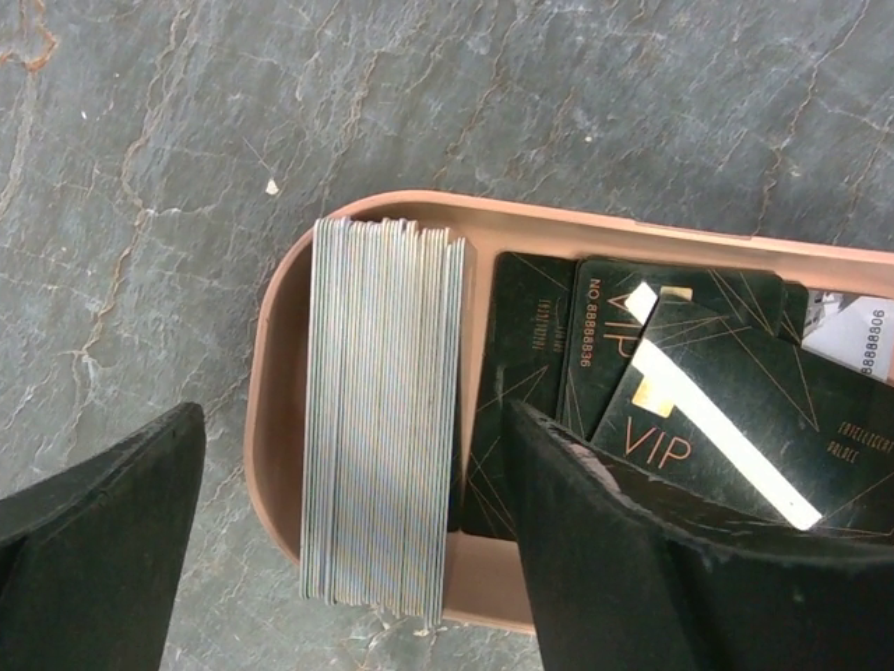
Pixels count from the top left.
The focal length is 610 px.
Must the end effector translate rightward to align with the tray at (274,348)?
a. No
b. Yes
a
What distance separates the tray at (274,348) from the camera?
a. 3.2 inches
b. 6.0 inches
b
